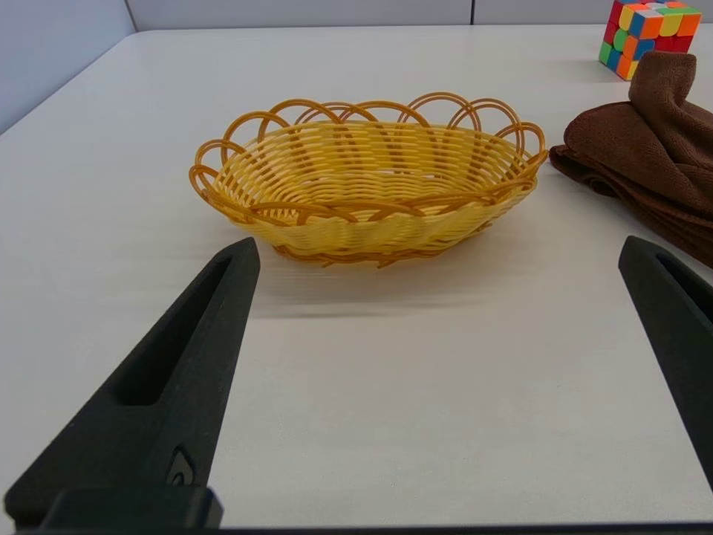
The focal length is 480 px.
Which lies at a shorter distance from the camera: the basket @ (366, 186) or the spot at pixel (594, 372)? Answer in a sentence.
Checking the basket @ (366, 186) against the spot at pixel (594, 372), the one with less depth is the spot at pixel (594, 372).
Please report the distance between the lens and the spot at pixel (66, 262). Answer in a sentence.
From the viewpoint of this photo, the spot at pixel (66, 262) is 0.28 meters away.
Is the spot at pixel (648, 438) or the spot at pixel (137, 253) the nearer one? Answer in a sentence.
Between the spot at pixel (137, 253) and the spot at pixel (648, 438), the nearer to the camera turns out to be the spot at pixel (648, 438).
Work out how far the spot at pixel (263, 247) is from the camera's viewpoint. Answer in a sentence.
Measured from the camera, the spot at pixel (263, 247) is 0.28 meters away.
